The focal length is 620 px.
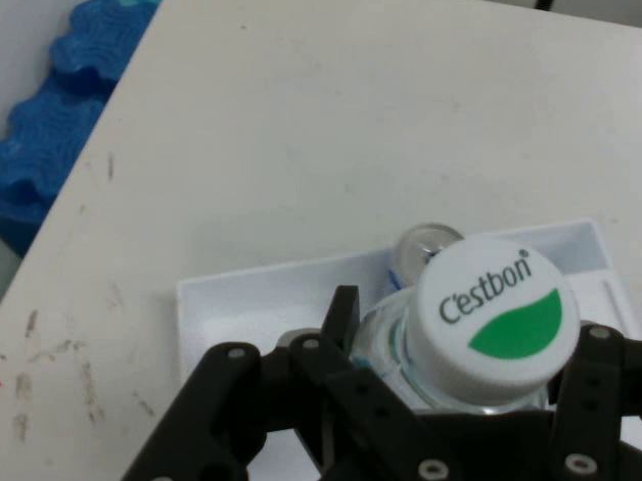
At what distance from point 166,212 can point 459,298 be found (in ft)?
1.463

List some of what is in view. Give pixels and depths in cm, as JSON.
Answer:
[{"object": "cap", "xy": [497, 316], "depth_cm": 12.9}]

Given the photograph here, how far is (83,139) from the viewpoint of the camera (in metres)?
0.630

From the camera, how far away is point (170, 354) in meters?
0.486

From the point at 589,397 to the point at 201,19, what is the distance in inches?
24.47

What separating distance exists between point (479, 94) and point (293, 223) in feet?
0.745

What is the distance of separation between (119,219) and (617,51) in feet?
1.680

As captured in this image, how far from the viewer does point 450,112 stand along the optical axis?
0.592 metres

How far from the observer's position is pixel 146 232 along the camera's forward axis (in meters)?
0.536

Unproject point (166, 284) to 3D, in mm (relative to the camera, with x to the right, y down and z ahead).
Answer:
(-128, 37, 513)

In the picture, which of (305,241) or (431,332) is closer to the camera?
(431,332)

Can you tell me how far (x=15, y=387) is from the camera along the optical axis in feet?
1.561

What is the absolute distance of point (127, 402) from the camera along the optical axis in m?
0.470

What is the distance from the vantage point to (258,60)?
0.624 meters

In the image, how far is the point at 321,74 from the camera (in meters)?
0.615

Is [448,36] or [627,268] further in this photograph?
[448,36]

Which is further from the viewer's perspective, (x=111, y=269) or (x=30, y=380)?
(x=111, y=269)

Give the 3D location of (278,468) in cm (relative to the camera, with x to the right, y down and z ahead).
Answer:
(-3.0, 16.3, 44.4)
